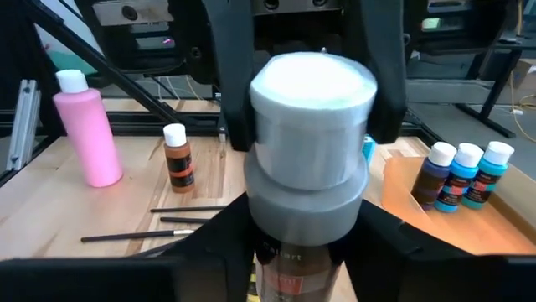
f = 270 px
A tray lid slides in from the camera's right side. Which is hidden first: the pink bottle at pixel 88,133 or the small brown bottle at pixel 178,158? the small brown bottle
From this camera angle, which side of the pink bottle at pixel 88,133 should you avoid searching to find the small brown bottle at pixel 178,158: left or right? left
